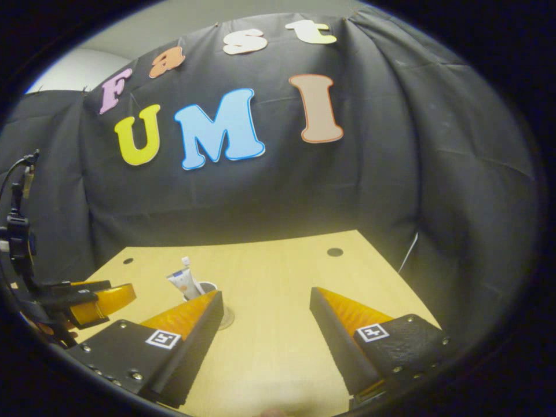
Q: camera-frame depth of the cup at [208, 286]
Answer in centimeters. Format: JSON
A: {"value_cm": 35.4}
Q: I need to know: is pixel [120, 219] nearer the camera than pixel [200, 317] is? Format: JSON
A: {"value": false}
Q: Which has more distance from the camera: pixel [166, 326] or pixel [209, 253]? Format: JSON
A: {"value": "pixel [209, 253]"}
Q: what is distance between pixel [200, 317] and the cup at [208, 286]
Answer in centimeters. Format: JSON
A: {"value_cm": 30.2}
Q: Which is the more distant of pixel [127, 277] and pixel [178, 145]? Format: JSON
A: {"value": "pixel [178, 145]"}
